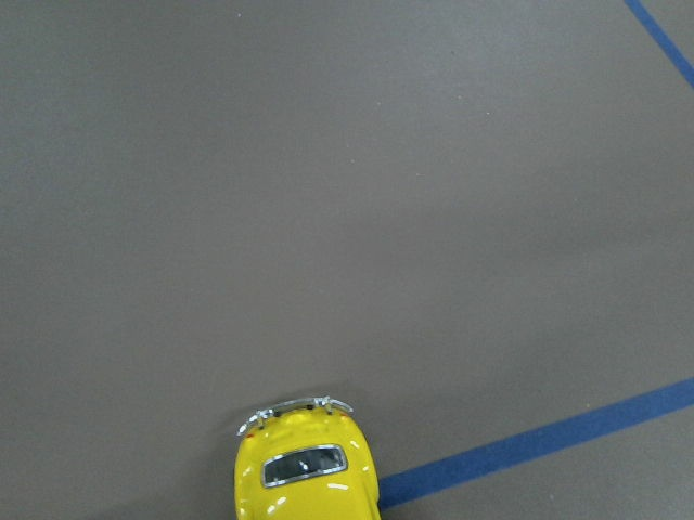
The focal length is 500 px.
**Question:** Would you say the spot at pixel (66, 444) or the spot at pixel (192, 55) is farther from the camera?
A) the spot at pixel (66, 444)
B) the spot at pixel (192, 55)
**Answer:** B)

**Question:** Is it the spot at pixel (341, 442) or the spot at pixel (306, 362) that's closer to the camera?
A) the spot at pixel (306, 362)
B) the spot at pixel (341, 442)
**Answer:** B)

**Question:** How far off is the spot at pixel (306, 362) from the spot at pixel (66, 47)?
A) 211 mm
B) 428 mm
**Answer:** A)

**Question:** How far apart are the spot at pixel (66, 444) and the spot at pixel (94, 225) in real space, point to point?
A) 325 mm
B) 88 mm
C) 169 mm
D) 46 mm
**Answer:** B)

